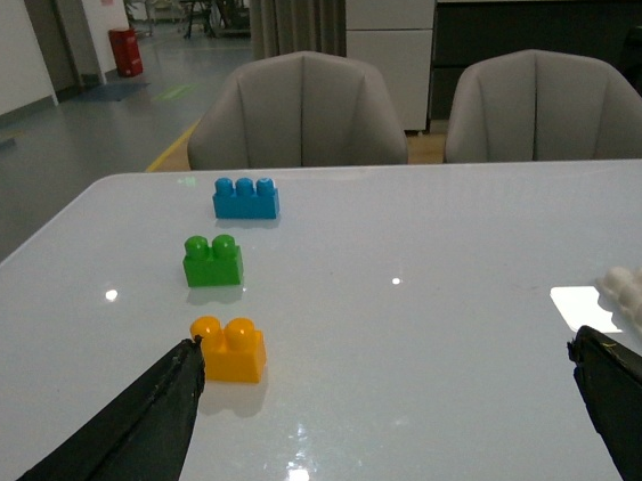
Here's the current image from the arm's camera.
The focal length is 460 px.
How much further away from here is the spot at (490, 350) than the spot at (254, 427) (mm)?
61 mm
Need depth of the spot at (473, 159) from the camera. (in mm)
974 mm
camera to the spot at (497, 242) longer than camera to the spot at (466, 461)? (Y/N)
Y
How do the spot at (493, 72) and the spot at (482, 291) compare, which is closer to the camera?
the spot at (482, 291)
